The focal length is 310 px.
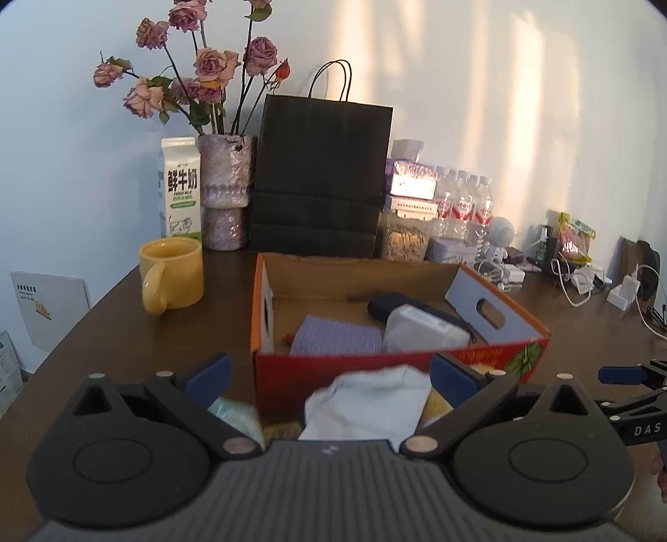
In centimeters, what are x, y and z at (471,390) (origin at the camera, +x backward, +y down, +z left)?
(-9.6, 3.9, -4.9)

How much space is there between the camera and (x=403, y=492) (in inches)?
1.77

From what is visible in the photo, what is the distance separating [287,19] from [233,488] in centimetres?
80.4

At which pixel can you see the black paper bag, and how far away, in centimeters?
[321, 175], 58.6 centimeters

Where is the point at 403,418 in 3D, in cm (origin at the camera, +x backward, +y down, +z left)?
(-20.4, 10.1, -5.2)

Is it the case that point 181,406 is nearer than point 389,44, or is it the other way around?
point 181,406

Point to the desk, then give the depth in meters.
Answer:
(124, 333), 0.327 meters

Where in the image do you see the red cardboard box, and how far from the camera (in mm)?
(375, 367), 246 mm

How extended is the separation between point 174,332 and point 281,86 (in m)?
0.563

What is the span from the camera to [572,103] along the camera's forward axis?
63.5cm

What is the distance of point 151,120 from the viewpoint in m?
0.592

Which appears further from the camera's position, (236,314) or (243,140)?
(243,140)

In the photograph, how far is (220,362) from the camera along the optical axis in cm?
11.5

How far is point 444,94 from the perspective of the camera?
63.1cm

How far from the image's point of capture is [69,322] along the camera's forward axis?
0.767 metres

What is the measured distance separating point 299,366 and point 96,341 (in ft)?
0.900

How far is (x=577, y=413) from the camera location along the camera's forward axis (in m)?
0.063

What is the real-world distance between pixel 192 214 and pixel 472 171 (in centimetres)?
67.0

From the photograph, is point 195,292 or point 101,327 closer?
point 101,327

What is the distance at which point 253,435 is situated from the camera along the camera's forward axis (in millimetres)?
183
